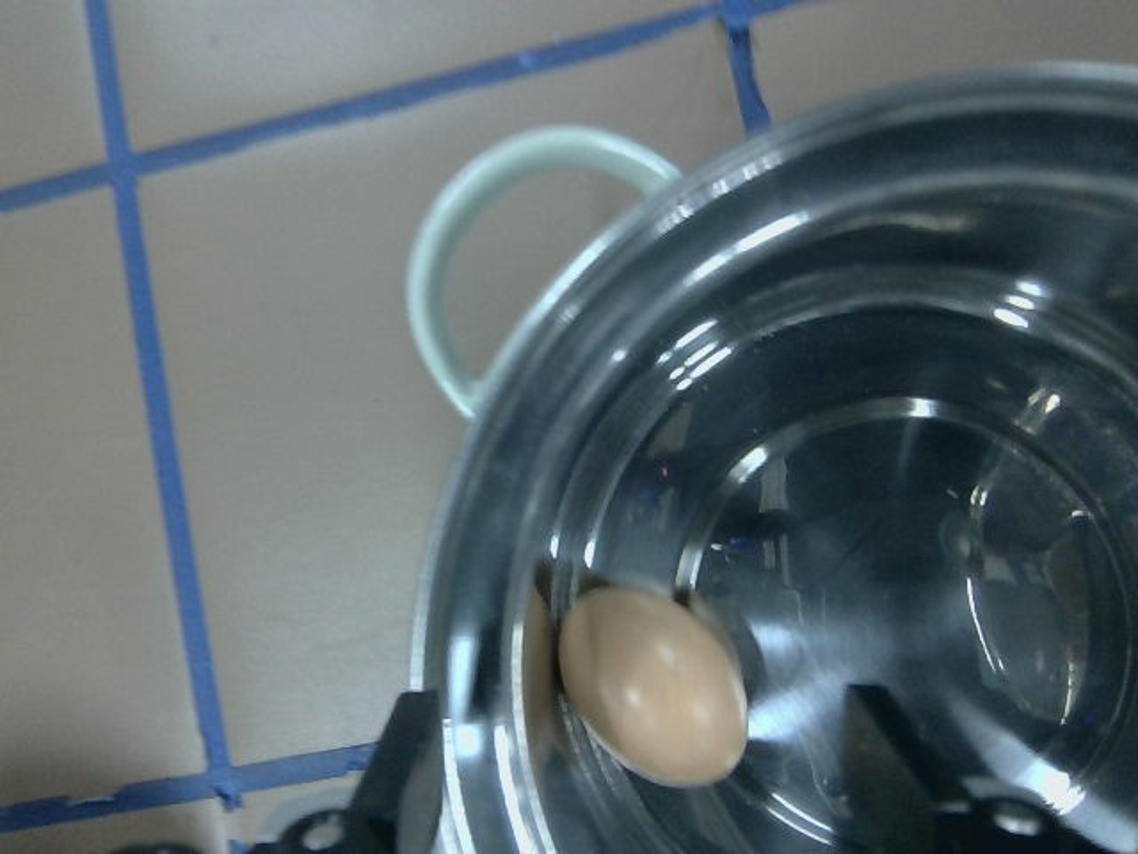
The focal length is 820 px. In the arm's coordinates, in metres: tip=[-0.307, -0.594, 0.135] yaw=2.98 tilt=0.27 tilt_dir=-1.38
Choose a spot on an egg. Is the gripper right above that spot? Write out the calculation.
Egg: at (653, 684)
Where the gripper would land: (644, 677)
Gap right in the picture ~ 0.002 m
Gap up in the picture ~ -0.003 m
Picture right, in the arm's axes = (cos(yaw), sin(yaw)) = (cos(2.98), sin(2.98)) = (-0.987, 0.161)
Picture up, in the arm's axes = (-sin(yaw), cos(yaw)) = (-0.161, -0.987)
Move = gap right * picture right + gap up * picture up = 0.002 * (-0.987, 0.161) + (-0.003) * (-0.161, -0.987) = (-0.001, 0.003) m
Goal = tip + move = (-0.307, -0.594) + (-0.001, 0.003) = (-0.308, -0.591) m
Length of the move = sqrt((-0.001)**2 + 0.003**2) = 0.003 m
Lined up (within 0.02 m)? 0.003 < 0.02, so yes
